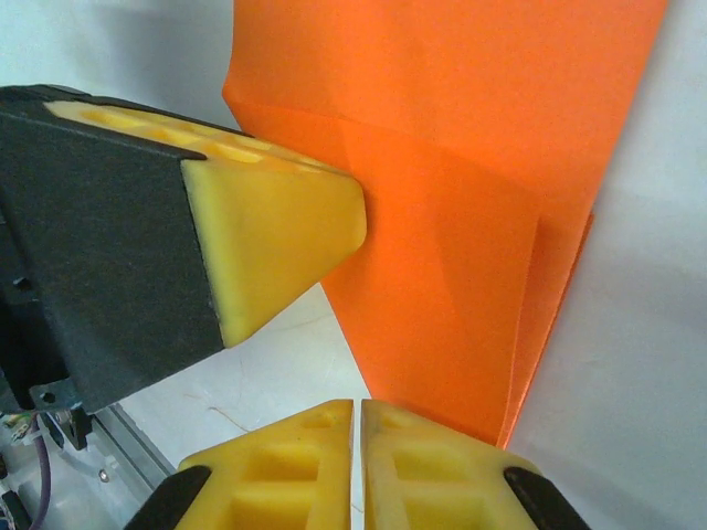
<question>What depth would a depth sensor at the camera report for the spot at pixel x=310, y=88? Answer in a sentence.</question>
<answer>In this image, the depth of the spot at pixel x=310, y=88 is roughly 104 mm.</answer>
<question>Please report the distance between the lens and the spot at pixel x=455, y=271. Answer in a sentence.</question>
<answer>From the viewpoint of this photo, the spot at pixel x=455, y=271 is 92 mm away.</answer>
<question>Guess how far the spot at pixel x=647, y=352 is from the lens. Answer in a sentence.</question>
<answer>The camera's distance to the spot at pixel x=647, y=352 comes out to 73 mm.</answer>
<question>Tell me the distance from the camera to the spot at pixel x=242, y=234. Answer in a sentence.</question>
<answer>Relative to the camera, the spot at pixel x=242, y=234 sits at a depth of 78 mm.</answer>
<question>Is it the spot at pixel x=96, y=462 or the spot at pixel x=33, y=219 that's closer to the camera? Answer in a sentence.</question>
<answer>In this photo, of the spot at pixel x=96, y=462 and the spot at pixel x=33, y=219, the one closer to the camera is the spot at pixel x=33, y=219.</answer>
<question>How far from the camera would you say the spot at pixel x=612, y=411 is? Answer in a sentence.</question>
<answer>From the look of it, the spot at pixel x=612, y=411 is 79 mm from the camera.</answer>
